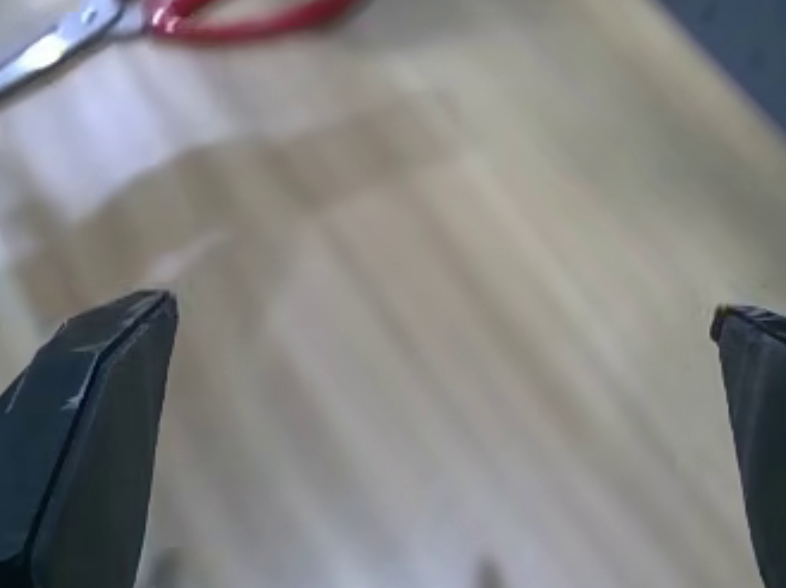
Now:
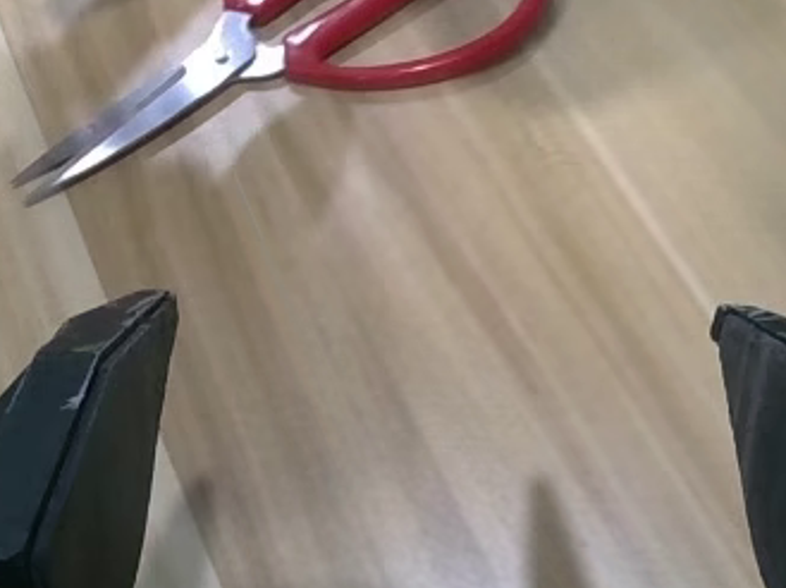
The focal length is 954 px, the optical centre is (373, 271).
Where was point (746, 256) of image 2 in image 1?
[535, 164]
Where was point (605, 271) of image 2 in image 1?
[420, 178]
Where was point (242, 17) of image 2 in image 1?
out of view
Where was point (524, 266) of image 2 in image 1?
[352, 175]
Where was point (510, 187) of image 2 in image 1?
[340, 116]
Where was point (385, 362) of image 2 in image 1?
[235, 252]
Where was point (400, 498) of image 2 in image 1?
[247, 357]
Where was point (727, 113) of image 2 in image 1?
[519, 57]
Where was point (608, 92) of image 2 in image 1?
[422, 42]
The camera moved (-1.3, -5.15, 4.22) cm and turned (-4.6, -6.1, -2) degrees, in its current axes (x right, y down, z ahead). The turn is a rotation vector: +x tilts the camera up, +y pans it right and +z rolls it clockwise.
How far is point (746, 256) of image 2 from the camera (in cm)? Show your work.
Match in image 1: (535, 164)
Lens distortion: small
Corrected for the turn = (535, 164) rotated by (4.6, 6.1, 2) degrees = (650, 90)
Disparity in y = 90 - 256 = -166 px
Pixels from centre = 90 - 271 = -181 px
Depth = (focal length * move down - pixels from centre * move ahead) / disparity = (954 * (-5.15) - (-181) * 4.22) / (-166) = (-4913.1 - (-763.82)) / (-166) = -4149.28 / (-166) = 25.0 cm
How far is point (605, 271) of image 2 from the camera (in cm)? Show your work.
Match in image 1: (420, 178)
Lens distortion: small
Corrected for the turn = (420, 178) rotated by (4.6, 6.1, 2) degrees = (529, 102)
Disparity in y = 102 - 271 = -169 px
Pixels from centre = 102 - 271 = -169 px
Depth = (focal length * move down - pixels from centre * move ahead) / disparity = (954 * (-5.15) - (-169) * 4.22) / (-169) = (-4913.1 - (-713.18)) / (-169) = -4199.92 / (-169) = 24.9 cm
